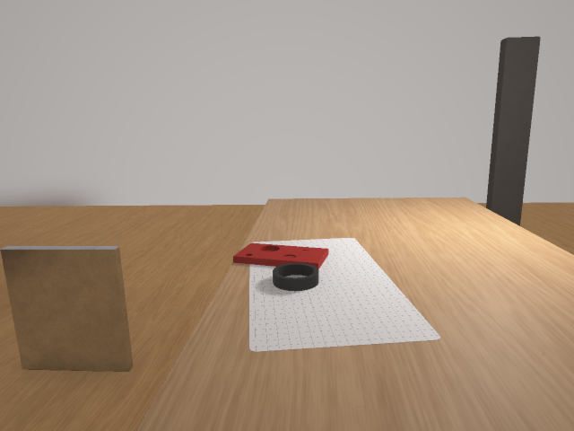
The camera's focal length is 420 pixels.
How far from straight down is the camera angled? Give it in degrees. 77 deg
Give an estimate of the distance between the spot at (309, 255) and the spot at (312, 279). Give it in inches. 6.0 inches
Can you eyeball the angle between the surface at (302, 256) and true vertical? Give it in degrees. 90 deg
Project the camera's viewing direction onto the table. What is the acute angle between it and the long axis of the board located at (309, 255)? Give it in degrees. 72 deg
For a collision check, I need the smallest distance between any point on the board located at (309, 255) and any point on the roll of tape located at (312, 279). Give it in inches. 1.2 inches
